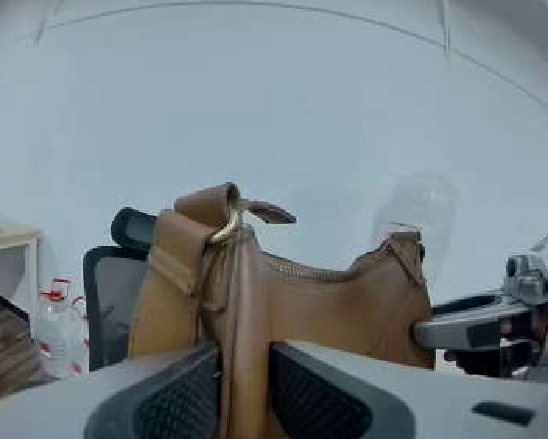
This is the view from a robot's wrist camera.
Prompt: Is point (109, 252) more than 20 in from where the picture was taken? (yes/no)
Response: Yes.

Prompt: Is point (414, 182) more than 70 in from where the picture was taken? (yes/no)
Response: No.

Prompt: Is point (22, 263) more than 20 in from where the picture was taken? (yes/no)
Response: Yes.

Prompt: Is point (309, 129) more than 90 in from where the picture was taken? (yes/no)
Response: No.

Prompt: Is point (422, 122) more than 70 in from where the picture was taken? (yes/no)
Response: No.

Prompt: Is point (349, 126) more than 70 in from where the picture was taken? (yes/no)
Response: No.

